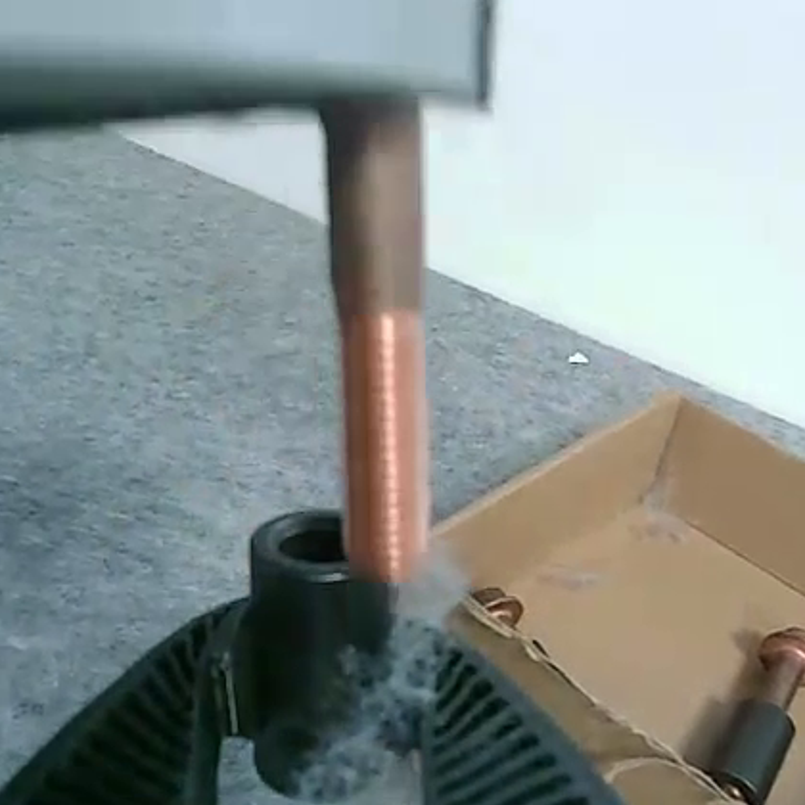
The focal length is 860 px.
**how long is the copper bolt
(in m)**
0.055 metres.

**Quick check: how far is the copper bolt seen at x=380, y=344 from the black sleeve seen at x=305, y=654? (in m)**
Close to 0.040 metres.

